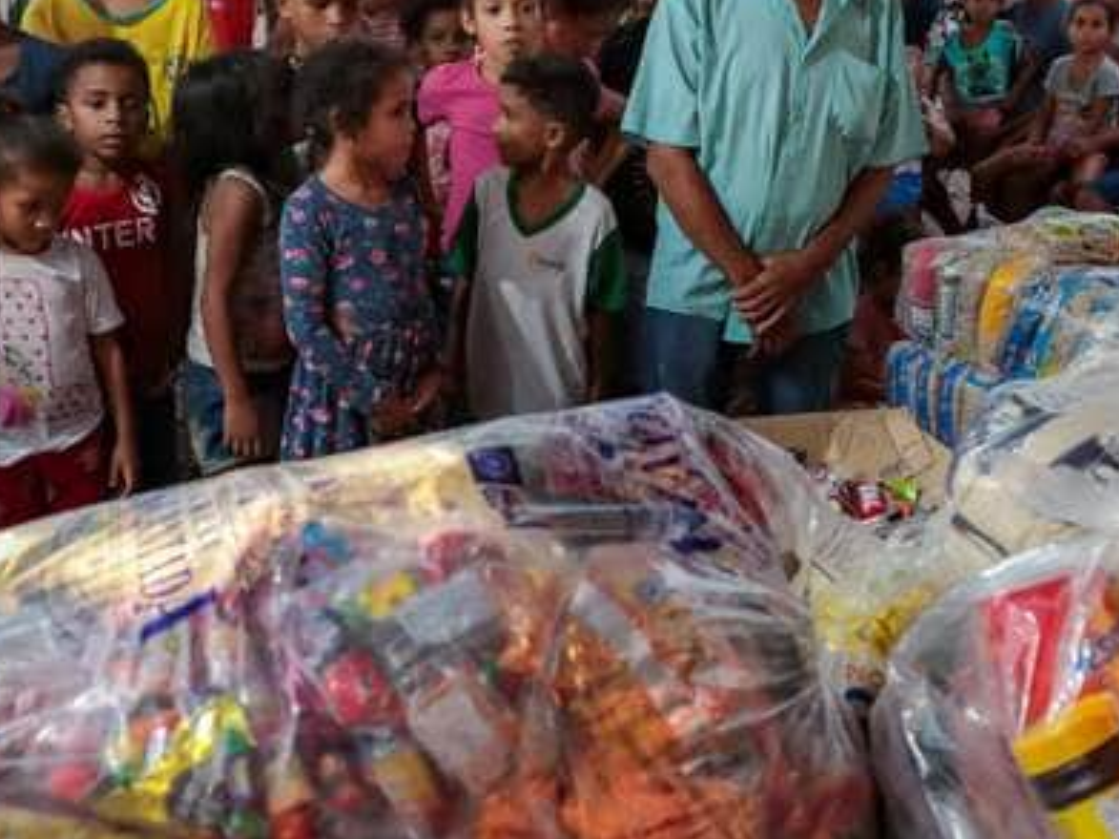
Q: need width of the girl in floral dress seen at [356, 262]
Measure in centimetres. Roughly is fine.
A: 24 cm
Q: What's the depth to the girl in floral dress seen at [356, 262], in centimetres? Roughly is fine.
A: 262 cm
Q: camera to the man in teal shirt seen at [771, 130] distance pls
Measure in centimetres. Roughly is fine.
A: 281 cm
